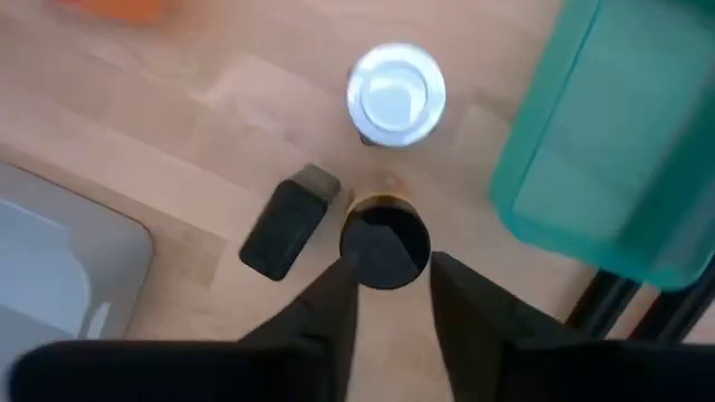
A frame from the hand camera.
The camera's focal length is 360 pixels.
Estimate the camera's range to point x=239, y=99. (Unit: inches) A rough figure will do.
11
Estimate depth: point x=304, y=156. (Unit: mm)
275
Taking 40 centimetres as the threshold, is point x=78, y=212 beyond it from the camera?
no
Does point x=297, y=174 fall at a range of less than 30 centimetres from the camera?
yes
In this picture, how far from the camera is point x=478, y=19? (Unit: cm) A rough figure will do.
25
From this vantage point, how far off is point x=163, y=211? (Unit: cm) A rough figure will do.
29
